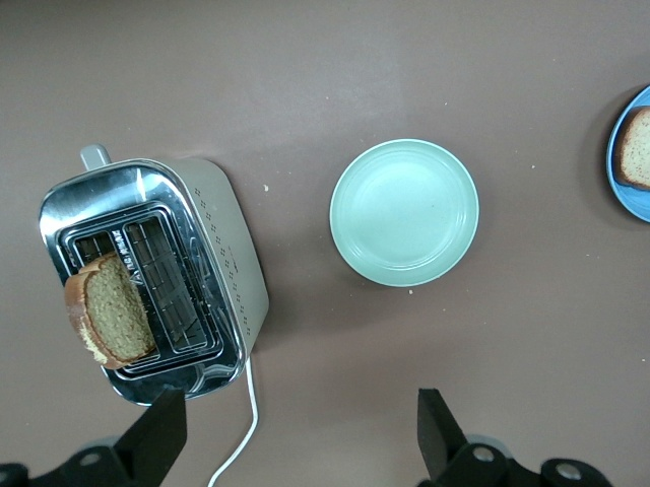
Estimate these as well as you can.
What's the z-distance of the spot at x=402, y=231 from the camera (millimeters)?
The spot at x=402, y=231 sits about 548 millimeters away.
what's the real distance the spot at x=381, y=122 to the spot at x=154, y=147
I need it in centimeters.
Straight line: 30.7 centimeters.
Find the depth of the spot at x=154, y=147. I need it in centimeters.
Around 53.0 centimeters.
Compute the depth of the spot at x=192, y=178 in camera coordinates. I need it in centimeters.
The spot at x=192, y=178 sits about 39.8 centimeters away.
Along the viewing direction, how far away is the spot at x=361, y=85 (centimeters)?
About 51.1 centimeters from the camera.
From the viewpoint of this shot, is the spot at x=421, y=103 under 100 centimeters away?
Yep.
